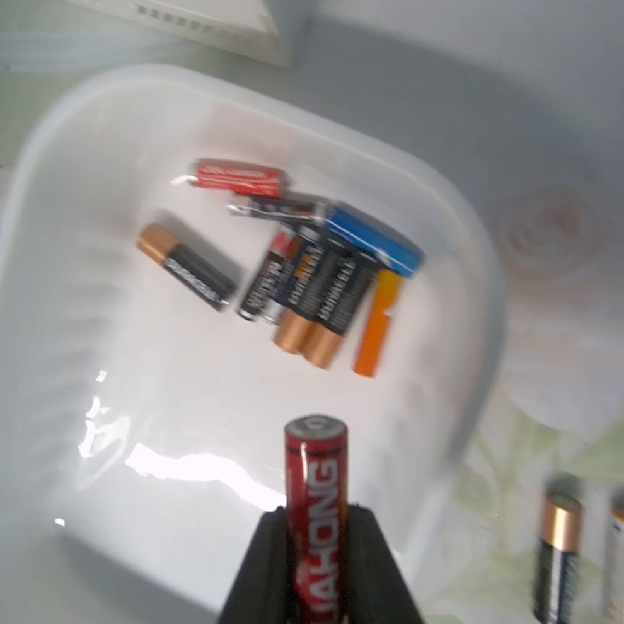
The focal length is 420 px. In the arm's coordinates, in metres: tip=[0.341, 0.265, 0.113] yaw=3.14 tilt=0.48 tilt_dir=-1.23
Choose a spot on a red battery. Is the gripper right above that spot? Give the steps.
Red battery: at (314, 469)
Where the gripper would land: (305, 522)
Gap right in the picture ≈ 0.003 m
Gap up in the picture ≈ 0.017 m
Picture right, in the arm's axes = (cos(yaw), sin(yaw)) = (cos(3.14), sin(3.14)) = (-1.000, 0.002)
Picture up, in the arm's axes = (-sin(yaw), cos(yaw)) = (-0.002, -1.000)
Move = gap right · picture right + gap up · picture up = 0.003 · (-1.000, 0.002) + 0.017 · (-0.002, -1.000) = (-0.003, -0.017) m
Goal = tip + move = (0.341, 0.265) + (-0.003, -0.017) = (0.338, 0.248) m
Distance to move = √((-0.003)² + (-0.017)²) = 0.017 m
Lined up (within 0.02 m)? 0.017 < 0.02, so yes
